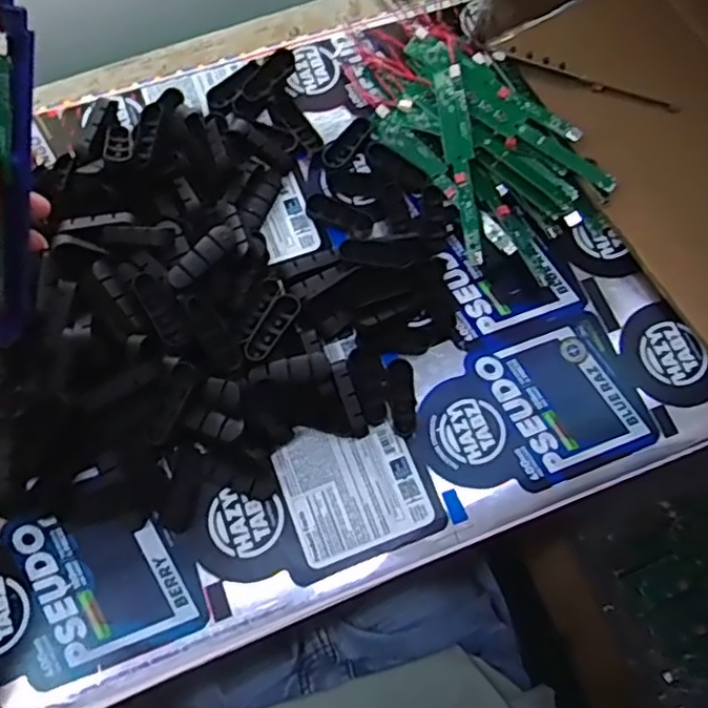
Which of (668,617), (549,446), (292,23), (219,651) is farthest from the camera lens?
(668,617)

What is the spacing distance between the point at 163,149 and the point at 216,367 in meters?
0.152

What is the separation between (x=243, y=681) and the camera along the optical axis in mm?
515

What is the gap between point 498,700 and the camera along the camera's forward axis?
0.489 m

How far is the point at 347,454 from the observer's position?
40.4cm

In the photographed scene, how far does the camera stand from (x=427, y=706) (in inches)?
18.59

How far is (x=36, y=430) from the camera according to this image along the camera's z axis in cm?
37.9

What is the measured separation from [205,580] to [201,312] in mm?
153

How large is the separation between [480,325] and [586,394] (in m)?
0.080

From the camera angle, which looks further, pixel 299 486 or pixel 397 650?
pixel 397 650

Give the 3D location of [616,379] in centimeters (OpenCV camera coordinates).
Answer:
(16.8, 1.6, 42.6)

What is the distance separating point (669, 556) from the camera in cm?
67.8

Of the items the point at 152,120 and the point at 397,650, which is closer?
the point at 152,120

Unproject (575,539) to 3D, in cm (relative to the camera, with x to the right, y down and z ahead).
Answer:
(22.5, 18.8, 67.6)

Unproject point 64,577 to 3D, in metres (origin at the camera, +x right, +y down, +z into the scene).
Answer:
(-0.162, 0.125, 0.372)

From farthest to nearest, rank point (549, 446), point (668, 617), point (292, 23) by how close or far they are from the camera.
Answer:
point (668, 617) > point (292, 23) > point (549, 446)

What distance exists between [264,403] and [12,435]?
0.143m

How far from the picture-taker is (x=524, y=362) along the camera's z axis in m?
0.426

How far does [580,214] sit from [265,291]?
0.221 metres

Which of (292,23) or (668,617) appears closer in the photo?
(292,23)

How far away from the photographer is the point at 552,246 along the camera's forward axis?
0.450 meters

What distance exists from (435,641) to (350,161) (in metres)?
0.370

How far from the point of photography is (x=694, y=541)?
26.71 inches
